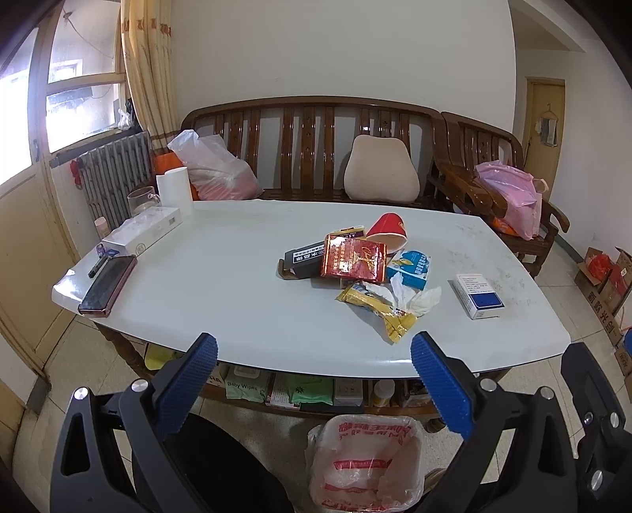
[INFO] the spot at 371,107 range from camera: 1.172 m.
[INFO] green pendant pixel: No green pendant visible.
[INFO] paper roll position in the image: 173,189
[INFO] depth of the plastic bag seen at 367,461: 0.497 m.
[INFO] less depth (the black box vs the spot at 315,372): The spot at 315,372.
